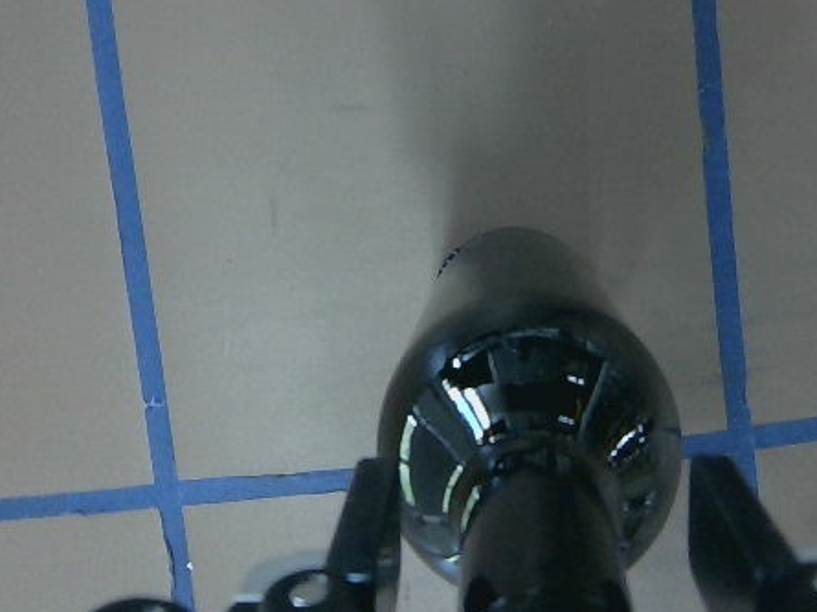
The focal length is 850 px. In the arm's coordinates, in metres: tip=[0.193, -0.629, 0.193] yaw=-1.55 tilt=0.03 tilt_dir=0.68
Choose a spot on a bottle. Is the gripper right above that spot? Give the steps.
Bottle: at (526, 432)
Going straight down, the gripper lands at: (542, 503)
Offset right in the picture ≈ -0.002 m
Offset up in the picture ≈ 0.004 m
Picture right, in the arm's axes = (cos(yaw), sin(yaw)) = (cos(-1.55), sin(-1.55)) = (0.021, -1.000)
Picture up, in the arm's axes = (-sin(yaw), cos(yaw)) = (1.000, 0.021)
Move = offset right * picture right + offset up * picture up = -0.002 * (0.021, -1.000) + 0.004 * (1.000, 0.021) = (0.004, 0.002) m
Target = tip + move = (0.193, -0.629) + (0.004, 0.002) = (0.197, -0.627) m
Distance to move = sqrt(0.004^2 + 0.002^2) = 0.004 m
Lined up (within 0.02 m)? 0.004 < 0.02, so yes
